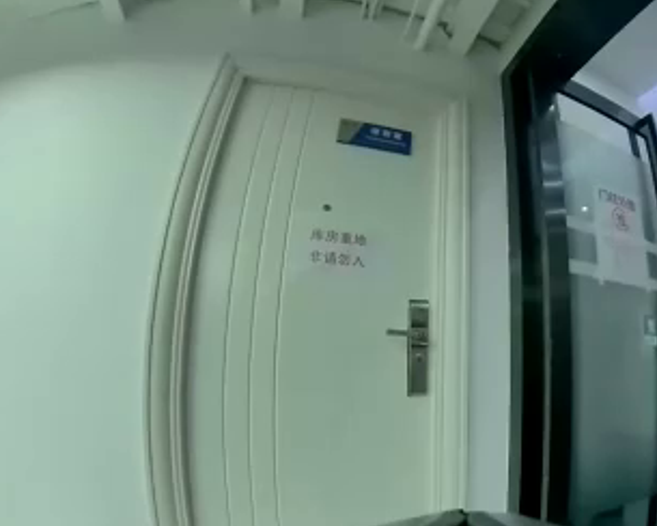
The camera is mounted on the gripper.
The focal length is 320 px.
What's the length of the vector from the spot at (636, 160) to the spot at (194, 240), in cm? Tell me briefly. Answer: Somewhere around 203.9cm.
how far is it the spot at (630, 67) to the spot at (642, 397)
Answer in cm. Answer in a sentence. Answer: That's roughly 454.7cm.
Looking at this photo, what's the depth of the spot at (642, 397), in cm? Answer in a sentence. Answer: I'd say 80.0cm.
Is the spot at (636, 160) nearer to the point the photo was taken from than the spot at (205, 451)? Write 1 for yes and 0 for no. Answer: 0
How far is the spot at (655, 406) from me, looking through this camera, in cm? Answer in a sentence. Answer: It's about 78.6cm away.
